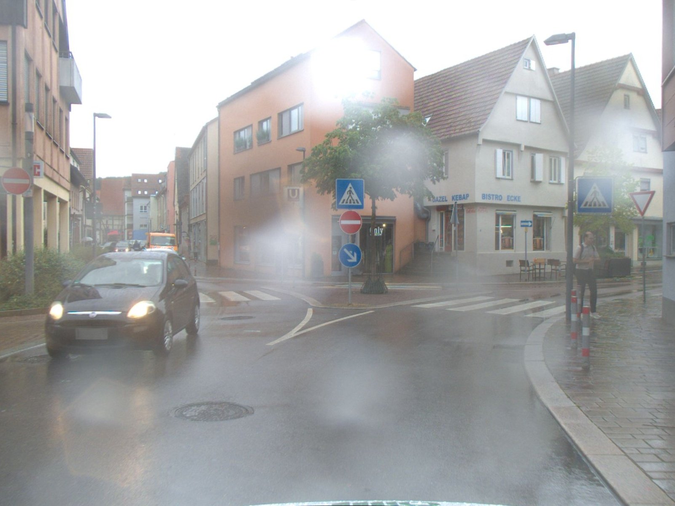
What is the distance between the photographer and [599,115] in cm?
3881

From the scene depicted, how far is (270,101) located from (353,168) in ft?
58.2

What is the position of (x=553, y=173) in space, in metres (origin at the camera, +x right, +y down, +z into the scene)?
(11.65, -4.08, 36.50)

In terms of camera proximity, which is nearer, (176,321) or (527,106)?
(176,321)

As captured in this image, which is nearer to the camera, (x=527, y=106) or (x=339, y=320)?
(x=339, y=320)

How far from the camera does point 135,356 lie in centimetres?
952

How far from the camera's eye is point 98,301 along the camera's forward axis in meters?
9.51

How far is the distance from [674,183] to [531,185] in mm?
21304

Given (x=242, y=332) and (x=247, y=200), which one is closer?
(x=242, y=332)

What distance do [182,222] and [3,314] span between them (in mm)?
63019

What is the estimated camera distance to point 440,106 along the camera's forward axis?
125 ft

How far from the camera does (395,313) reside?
54.0ft

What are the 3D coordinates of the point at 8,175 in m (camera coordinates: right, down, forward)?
(-7.34, -1.65, 15.32)

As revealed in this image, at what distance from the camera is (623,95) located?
40.5 metres

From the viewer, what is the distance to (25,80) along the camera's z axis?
18048 mm

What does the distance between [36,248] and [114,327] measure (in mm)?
9586

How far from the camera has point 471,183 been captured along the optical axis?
3309cm

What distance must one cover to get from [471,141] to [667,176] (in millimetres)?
18496

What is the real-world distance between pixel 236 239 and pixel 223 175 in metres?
4.69

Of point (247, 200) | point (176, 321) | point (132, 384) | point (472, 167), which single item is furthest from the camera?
point (247, 200)

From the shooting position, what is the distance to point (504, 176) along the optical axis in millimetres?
34030

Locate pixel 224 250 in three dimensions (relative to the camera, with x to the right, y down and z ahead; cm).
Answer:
(-752, -15, 4551)

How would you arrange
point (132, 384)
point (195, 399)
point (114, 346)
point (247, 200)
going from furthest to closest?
point (247, 200) > point (114, 346) > point (132, 384) > point (195, 399)
